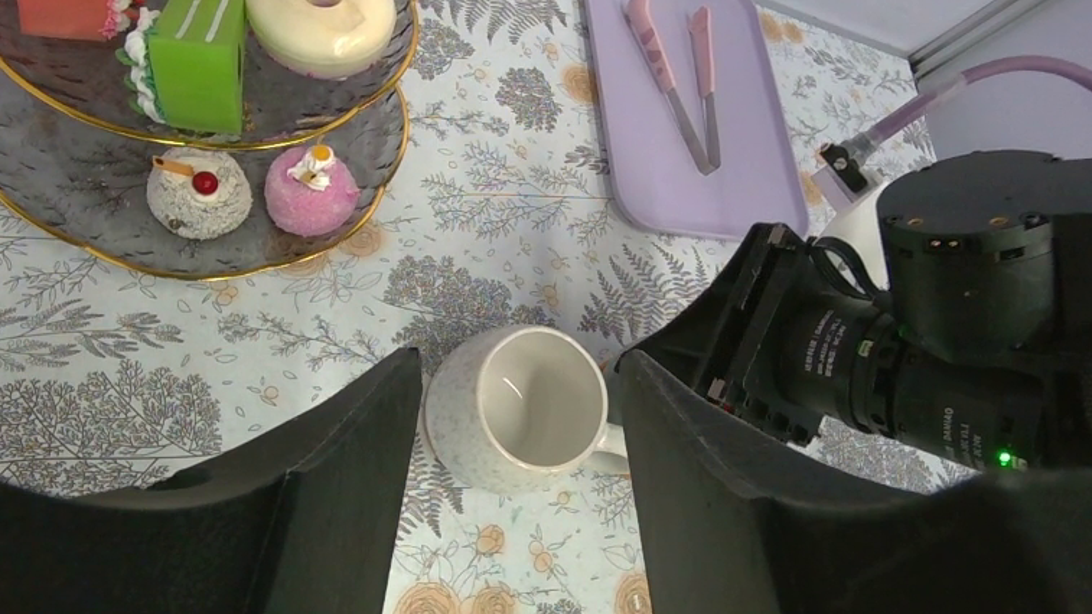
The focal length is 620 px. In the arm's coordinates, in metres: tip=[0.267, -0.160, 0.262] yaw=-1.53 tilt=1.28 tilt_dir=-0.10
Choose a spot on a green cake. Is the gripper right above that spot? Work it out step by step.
Green cake: pixel (182, 54)
Going straight down, the gripper lands at: (348, 460)
Error right in the picture ≈ -0.104 m
Error up in the picture ≈ 0.134 m
Picture right, in the arm's axes = (cos(yaw), sin(yaw)) = (cos(-1.53), sin(-1.53)) = (0.041, -0.999)
Picture up, in the arm's axes = (-sin(yaw), cos(yaw)) = (0.999, 0.041)
Move = error right × picture right + error up × picture up = -0.104 × (0.041, -0.999) + 0.134 × (0.999, 0.041) = (0.130, 0.109) m
Goal = tip + move = (0.267, -0.160) + (0.130, 0.109) = (0.397, -0.051) m
Length of the move = √(0.130² + 0.109²) = 0.170 m
Lined up (within 0.02 m)? 0.170 ≥ 0.02, so no
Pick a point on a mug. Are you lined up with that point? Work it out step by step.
Mug: pixel (517, 395)
Going straight down, the gripper lands at: (348, 460)
Error right in the picture ≈ 0.105 m
Error up in the picture ≈ 0.047 m
Picture right, in the arm's axes = (cos(yaw), sin(yaw)) = (cos(-1.53), sin(-1.53)) = (0.041, -0.999)
Picture up, in the arm's axes = (-sin(yaw), cos(yaw)) = (0.999, 0.041)
Move = error right × picture right + error up × picture up = 0.105 × (0.041, -0.999) + 0.047 × (0.999, 0.041) = (0.051, -0.103) m
Goal = tip + move = (0.267, -0.160) + (0.051, -0.103) = (0.318, -0.263) m
Length of the move = √(0.051² + (-0.103)²) = 0.115 m
Lined up (within 0.02 m)? 0.115 ≥ 0.02, so no
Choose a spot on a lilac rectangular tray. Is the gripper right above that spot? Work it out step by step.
Lilac rectangular tray: pixel (674, 201)
Going straight down, the gripper lands at: (348, 460)
Error right in the picture ≈ 0.253 m
Error up in the picture ≈ 0.229 m
Picture right, in the arm's axes = (cos(yaw), sin(yaw)) = (cos(-1.53), sin(-1.53)) = (0.041, -0.999)
Picture up, in the arm's axes = (-sin(yaw), cos(yaw)) = (0.999, 0.041)
Move = error right × picture right + error up × picture up = 0.253 × (0.041, -0.999) + 0.229 × (0.999, 0.041) = (0.239, -0.243) m
Goal = tip + move = (0.267, -0.160) + (0.239, -0.243) = (0.506, -0.403) m
Length of the move = √(0.239² + (-0.243)²) = 0.341 m
Lined up (within 0.02 m)? 0.341 ≥ 0.02, so no
